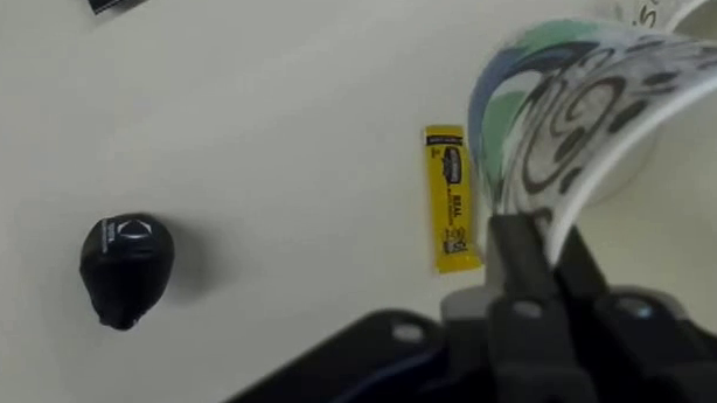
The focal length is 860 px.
depth of the yellow packet at (x=451, y=199)
(Unit: inches) Roughly is fine.
Answer: 21 inches.
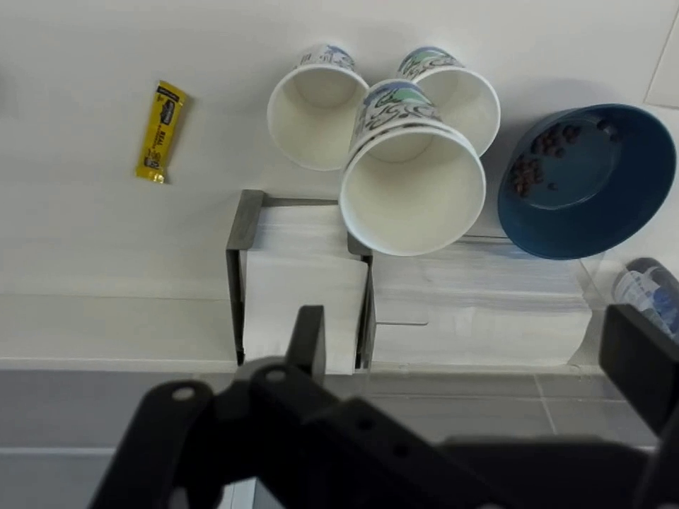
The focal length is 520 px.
depth of the nested cups at (x=412, y=194)
(Unit: inches) Roughly is fine.
Answer: 15 inches.
